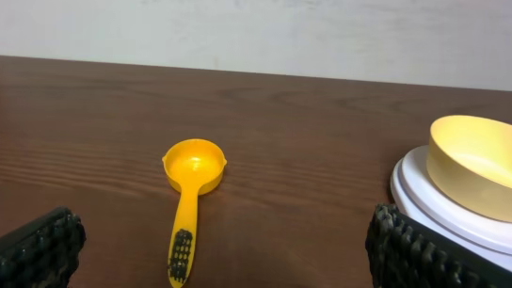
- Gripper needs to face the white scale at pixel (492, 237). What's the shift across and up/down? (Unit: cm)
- right: 21.9cm and down: 12.7cm
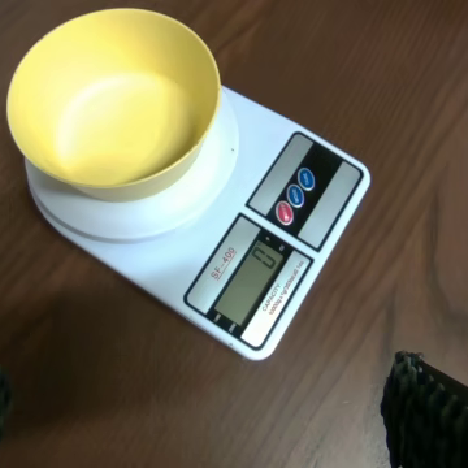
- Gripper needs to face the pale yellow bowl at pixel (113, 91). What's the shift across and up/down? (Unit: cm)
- left: 5.7cm and up: 3.4cm
